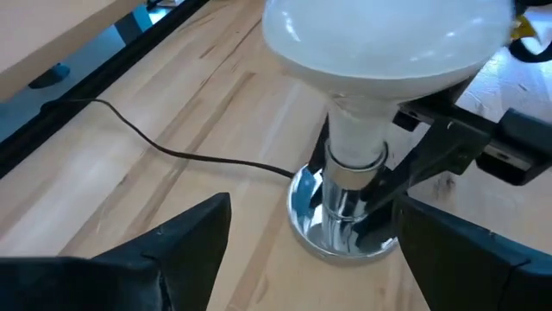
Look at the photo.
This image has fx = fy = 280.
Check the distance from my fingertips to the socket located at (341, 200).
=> 9.9 cm
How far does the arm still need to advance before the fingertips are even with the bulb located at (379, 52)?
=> 1.8 cm
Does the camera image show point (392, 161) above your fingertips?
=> Yes
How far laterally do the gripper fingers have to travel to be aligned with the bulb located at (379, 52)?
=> Right by 2.9 cm
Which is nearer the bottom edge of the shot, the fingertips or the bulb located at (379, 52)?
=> The fingertips
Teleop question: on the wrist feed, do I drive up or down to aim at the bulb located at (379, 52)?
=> Up
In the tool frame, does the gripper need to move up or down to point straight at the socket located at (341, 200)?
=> Down
